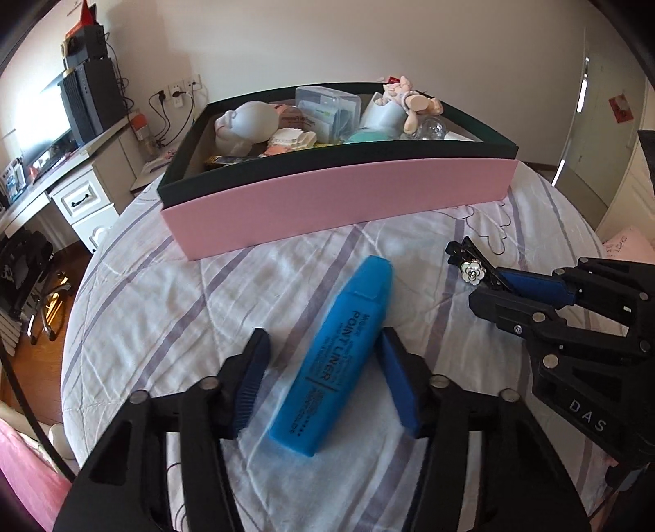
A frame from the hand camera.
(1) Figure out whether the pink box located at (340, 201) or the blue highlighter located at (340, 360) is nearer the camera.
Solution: I'd say the blue highlighter.
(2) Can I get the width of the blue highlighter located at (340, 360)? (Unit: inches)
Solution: I'd put it at 1 in.
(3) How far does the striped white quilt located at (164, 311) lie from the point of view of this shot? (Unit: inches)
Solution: Maybe 5 in.
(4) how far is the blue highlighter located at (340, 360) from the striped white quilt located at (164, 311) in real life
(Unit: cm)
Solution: Somewhere around 11 cm.
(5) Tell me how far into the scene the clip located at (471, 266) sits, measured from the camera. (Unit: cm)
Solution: The depth is 13 cm.
